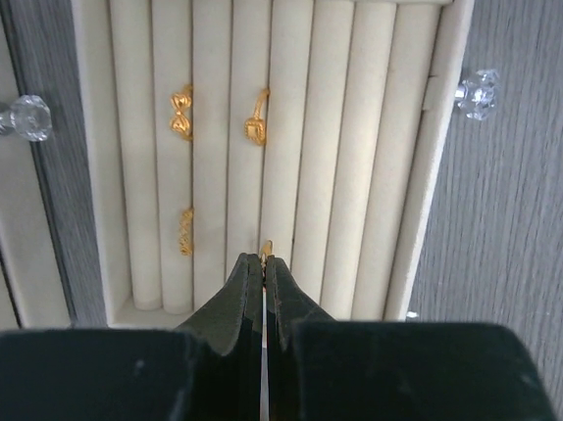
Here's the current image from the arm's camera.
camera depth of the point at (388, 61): 5.6 in
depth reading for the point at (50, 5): 6.2 in
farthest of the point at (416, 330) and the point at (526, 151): the point at (526, 151)
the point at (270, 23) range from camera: 5.6 in
